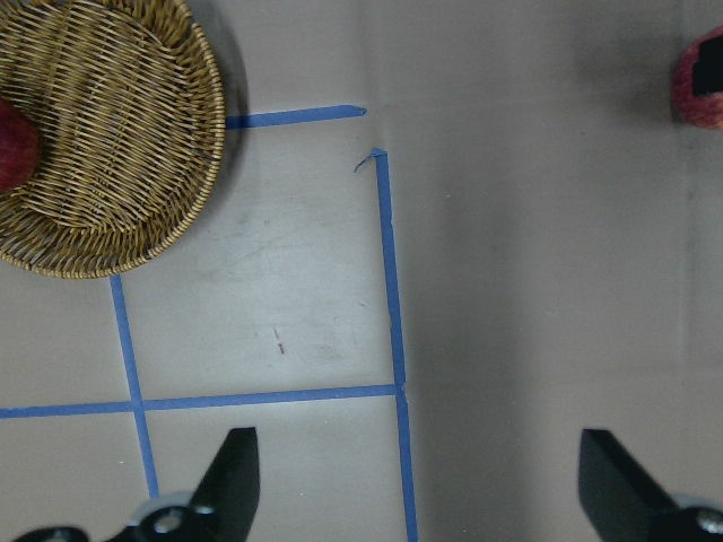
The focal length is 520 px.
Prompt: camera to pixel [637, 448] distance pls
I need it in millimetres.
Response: 455

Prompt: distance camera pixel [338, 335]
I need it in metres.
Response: 0.449

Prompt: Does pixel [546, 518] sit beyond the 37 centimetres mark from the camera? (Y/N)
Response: Y

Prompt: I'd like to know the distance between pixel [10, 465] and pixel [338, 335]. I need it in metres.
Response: 0.335

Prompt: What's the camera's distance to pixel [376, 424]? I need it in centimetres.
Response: 46.1

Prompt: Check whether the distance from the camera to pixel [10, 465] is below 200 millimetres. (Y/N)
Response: N

